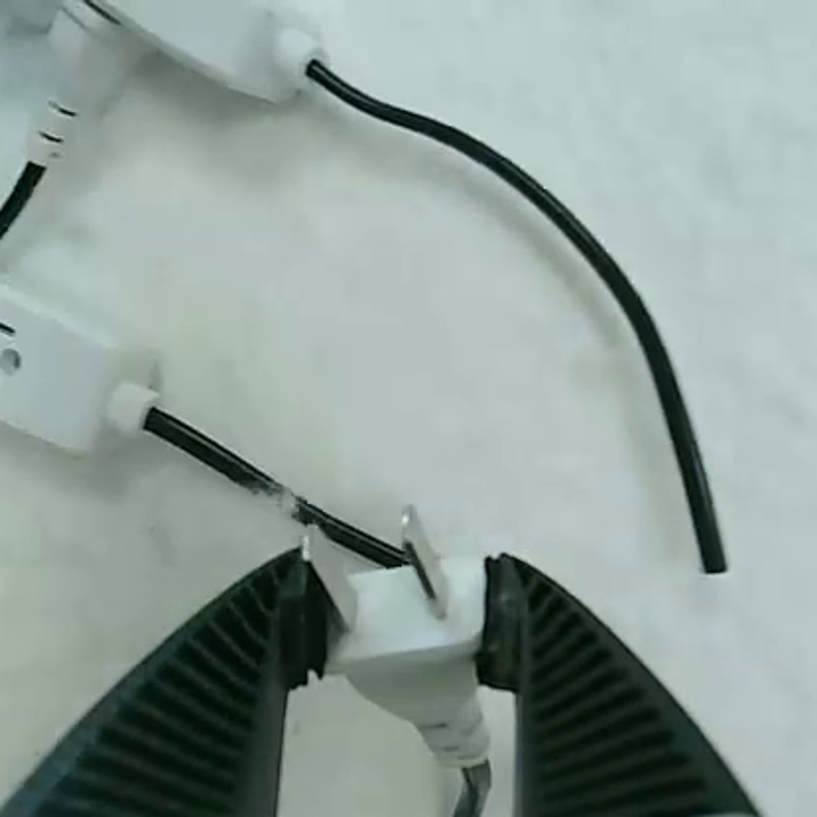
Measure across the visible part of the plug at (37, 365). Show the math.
Physical span ≈ 2.8 cm
Opposite edges: (11, 426), (62, 311)
Span in the image = sqrt((62 - 11)^2 + (426 - 311)^2) = 126 px
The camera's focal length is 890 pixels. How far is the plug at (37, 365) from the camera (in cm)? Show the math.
Depth = focal length * physical span / span in the image = 890 * 2.8 / 126 = 19.8 cm
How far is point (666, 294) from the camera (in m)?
0.176
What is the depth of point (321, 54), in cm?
18.9
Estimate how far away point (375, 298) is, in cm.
19.5
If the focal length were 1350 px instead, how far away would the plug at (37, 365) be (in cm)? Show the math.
Depth = focal length * physical span / span in the image = 1350 * 2.8 / 126 = 30.0 cm
